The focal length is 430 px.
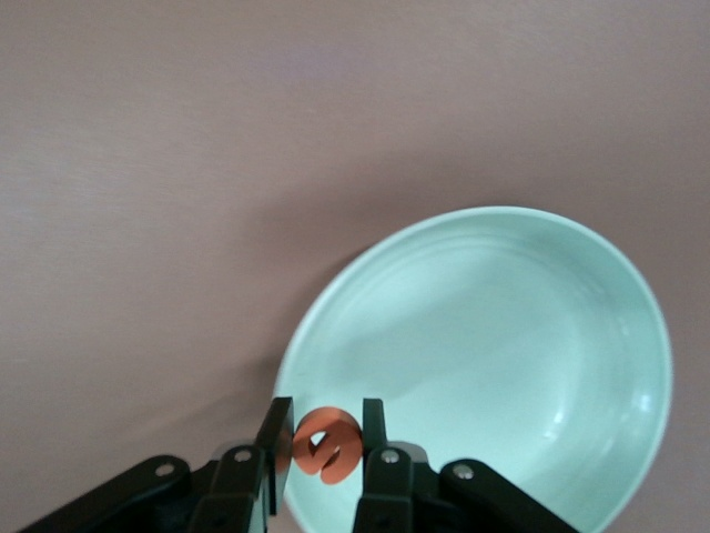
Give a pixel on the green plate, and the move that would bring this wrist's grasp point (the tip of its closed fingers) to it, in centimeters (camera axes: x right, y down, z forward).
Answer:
[499, 322], offset (8.4, -3.2, 5.6)

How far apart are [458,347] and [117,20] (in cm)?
21.3

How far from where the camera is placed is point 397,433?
22.0 cm

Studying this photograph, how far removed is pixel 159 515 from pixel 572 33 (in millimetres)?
256

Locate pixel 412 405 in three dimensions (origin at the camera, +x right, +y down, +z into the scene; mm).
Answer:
(28, 70, 219)

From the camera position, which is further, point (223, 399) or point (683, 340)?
point (683, 340)

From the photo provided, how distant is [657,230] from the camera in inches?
9.21

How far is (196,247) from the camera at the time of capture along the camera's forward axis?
0.197 meters

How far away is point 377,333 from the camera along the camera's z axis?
209 mm

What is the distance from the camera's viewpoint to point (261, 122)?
193mm

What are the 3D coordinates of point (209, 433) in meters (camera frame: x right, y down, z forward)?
(-0.074, 0.082, 0.212)

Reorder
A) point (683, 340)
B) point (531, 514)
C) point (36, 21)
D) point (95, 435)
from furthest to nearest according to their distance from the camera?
point (683, 340), point (95, 435), point (36, 21), point (531, 514)

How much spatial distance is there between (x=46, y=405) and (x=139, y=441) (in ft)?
0.147

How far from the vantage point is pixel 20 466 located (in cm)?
20.1

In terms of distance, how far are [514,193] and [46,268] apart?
0.223m

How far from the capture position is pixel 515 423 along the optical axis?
0.757 feet

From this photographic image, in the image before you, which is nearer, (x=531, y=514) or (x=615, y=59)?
(x=531, y=514)

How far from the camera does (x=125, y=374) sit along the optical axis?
7.94 inches
